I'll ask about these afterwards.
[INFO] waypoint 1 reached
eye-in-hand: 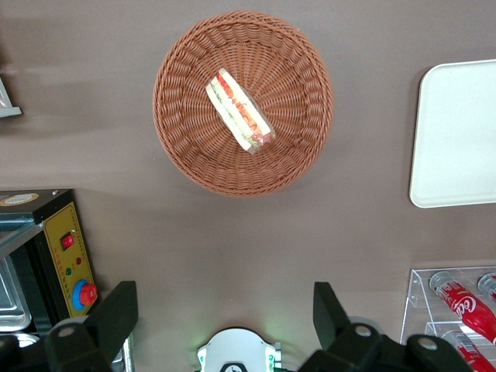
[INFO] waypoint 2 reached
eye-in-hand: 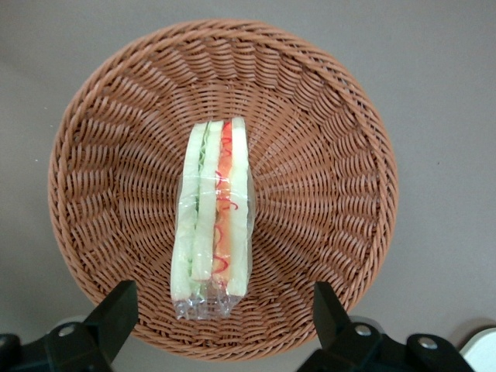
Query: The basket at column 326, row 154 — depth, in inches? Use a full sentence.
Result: The estimated depth of the basket at column 326, row 154 from the camera is 11.3 inches.
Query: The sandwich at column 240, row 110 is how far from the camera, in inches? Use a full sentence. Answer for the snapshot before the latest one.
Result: Measured from the camera, the sandwich at column 240, row 110 is 17.5 inches away.
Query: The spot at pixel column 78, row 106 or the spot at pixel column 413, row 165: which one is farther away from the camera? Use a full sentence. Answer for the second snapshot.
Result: Of the spot at pixel column 78, row 106 and the spot at pixel column 413, row 165, the camera is farther from the spot at pixel column 413, row 165.
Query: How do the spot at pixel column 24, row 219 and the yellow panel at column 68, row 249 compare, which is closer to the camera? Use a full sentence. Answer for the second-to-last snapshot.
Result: Weighing the spot at pixel column 24, row 219 against the yellow panel at column 68, row 249 for camera distance, the nearer is the spot at pixel column 24, row 219.
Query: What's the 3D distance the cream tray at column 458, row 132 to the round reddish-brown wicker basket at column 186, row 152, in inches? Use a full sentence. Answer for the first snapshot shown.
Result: The actual distance between the cream tray at column 458, row 132 and the round reddish-brown wicker basket at column 186, row 152 is close to 19.6 inches.
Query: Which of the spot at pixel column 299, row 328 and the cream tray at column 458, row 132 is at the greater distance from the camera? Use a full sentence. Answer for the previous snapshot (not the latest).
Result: Out of the spot at pixel column 299, row 328 and the cream tray at column 458, row 132, the one further from the camera is the spot at pixel column 299, row 328.
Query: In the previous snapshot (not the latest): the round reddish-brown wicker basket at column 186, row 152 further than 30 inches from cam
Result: Nope.
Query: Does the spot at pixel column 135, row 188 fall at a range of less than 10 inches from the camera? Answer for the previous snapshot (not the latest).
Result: Nope.
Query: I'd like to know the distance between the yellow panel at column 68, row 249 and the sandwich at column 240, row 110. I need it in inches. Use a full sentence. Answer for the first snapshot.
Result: The segment joining the yellow panel at column 68, row 249 and the sandwich at column 240, row 110 has a length of 16.5 inches.
